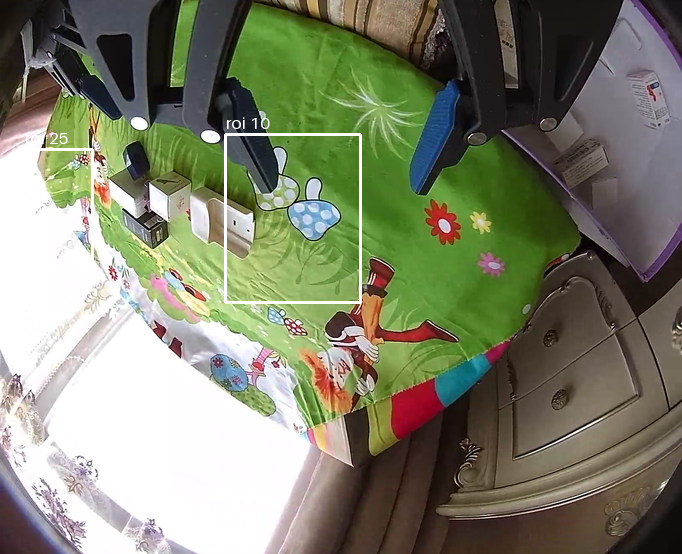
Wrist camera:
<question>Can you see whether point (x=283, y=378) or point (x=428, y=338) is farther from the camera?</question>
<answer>point (x=283, y=378)</answer>
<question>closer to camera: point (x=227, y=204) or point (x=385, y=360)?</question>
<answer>point (x=227, y=204)</answer>
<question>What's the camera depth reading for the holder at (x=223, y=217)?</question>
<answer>10.8 in</answer>
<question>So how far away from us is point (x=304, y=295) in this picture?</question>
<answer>12.2 in</answer>
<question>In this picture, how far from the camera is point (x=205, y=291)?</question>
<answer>15.4 in</answer>
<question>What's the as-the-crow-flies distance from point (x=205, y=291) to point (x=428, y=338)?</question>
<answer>13.7 in</answer>
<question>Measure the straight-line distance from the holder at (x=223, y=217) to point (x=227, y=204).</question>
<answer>1.4 in</answer>
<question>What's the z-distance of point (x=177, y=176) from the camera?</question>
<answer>10.2 in</answer>
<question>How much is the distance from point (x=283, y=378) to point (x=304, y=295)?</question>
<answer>9.4 in</answer>
